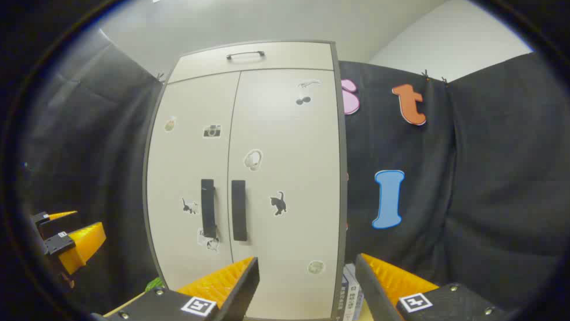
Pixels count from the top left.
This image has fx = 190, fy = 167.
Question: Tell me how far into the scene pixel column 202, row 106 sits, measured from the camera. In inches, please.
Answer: 17.8in.

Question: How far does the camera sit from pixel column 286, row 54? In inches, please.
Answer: 18.8in.

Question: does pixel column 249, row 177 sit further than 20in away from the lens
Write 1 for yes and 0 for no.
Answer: 0

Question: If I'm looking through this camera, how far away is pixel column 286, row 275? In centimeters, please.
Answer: 37.0cm.

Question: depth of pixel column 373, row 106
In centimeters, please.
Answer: 81.7cm.

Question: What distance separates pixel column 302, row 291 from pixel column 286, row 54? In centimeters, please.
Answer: 74.5cm.

